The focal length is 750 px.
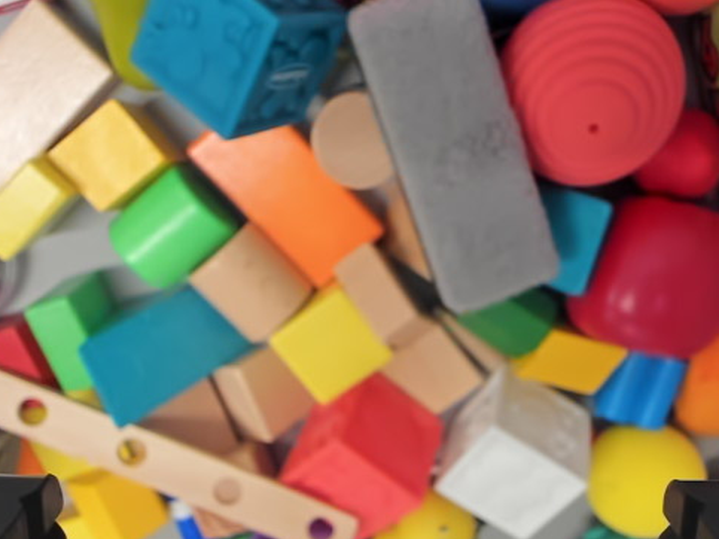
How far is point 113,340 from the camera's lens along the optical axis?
1.171 ft

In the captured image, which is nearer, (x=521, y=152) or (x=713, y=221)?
(x=521, y=152)

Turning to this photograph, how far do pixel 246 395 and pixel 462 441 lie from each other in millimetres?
112

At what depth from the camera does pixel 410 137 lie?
0.304 meters

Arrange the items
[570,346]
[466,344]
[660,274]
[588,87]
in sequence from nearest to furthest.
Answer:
[588,87], [660,274], [570,346], [466,344]

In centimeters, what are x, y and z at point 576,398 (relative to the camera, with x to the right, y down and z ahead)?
(11.7, 7.0, 40.0)

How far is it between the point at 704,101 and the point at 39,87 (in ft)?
1.021

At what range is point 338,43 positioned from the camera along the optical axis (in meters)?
0.329

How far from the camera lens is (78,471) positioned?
1.306 feet

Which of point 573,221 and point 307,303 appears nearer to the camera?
point 573,221

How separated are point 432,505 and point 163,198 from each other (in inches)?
8.08

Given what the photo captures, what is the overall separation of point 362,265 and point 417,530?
5.74 inches

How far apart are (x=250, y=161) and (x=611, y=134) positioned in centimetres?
16.2

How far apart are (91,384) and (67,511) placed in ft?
0.318

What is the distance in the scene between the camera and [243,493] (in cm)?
36.7

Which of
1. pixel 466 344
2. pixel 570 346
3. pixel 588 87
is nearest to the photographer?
pixel 588 87

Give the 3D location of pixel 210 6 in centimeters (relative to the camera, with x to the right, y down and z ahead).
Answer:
(-5.5, -9.8, 29.1)

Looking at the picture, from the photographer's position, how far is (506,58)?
1.038 ft

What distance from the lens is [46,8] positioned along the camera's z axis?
1.137 ft

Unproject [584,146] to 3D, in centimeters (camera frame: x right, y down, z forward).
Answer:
(9.1, -5.0, 30.4)

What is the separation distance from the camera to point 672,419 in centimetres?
40.8

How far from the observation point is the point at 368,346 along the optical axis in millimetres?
360

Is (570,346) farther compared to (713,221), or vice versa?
(570,346)
